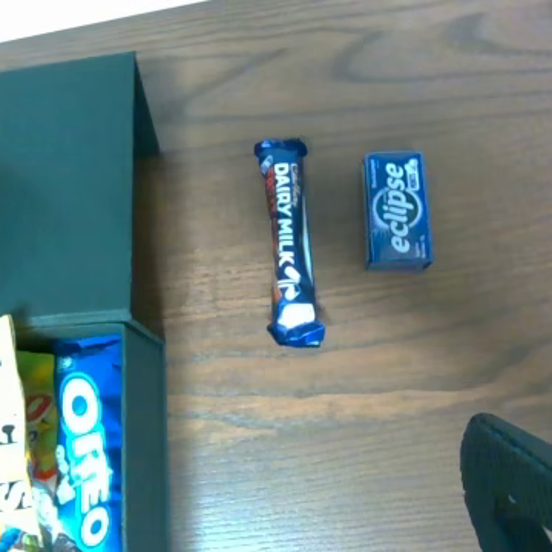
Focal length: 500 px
The gripper stays where it is. In which sideways direction in the picture should the Dairy Milk bar be moved to line up with it?
Left
hey, in this photo is the Dairy Milk bar on the left or right side of the blue Eclipse box @ (397,213)?
Left
